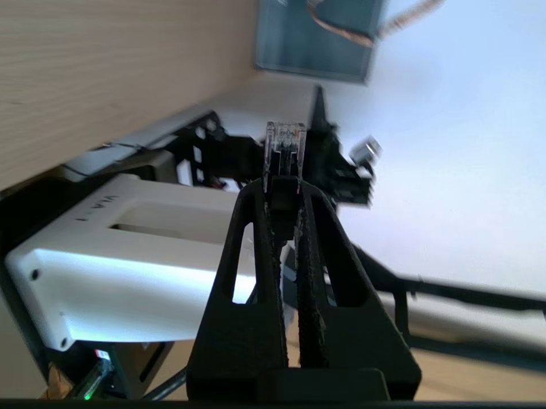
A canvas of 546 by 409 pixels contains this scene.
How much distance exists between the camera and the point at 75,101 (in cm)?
33.4

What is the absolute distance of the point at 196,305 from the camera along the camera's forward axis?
342 millimetres

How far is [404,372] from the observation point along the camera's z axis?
0.070m

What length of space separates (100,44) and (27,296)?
0.852 ft

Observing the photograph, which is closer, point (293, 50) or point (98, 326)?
point (98, 326)

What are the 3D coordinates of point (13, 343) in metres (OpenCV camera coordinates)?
(-0.252, 0.135, 0.339)

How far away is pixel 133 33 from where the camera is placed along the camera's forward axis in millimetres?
408

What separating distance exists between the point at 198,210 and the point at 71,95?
17.0 centimetres

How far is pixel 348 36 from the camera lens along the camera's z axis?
2.492 feet

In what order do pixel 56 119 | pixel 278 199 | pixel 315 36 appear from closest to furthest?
1. pixel 278 199
2. pixel 56 119
3. pixel 315 36

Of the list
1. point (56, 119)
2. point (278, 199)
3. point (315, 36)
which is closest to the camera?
point (278, 199)

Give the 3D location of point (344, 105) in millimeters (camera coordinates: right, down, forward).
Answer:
(157, -220, 837)

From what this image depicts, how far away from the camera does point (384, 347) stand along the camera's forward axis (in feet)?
0.245

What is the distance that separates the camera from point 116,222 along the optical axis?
1.277 ft

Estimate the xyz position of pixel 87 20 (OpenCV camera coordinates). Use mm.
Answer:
(-175, -173, 337)

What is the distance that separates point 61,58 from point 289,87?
0.590 m

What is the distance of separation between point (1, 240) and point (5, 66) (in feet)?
0.585

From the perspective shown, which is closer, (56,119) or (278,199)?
(278,199)

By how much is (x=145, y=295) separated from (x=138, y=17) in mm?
308

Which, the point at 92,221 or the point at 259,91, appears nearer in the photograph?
the point at 92,221

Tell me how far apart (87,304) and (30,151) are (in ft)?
0.538

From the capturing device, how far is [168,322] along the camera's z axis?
0.358 m

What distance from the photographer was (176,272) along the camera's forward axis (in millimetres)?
326
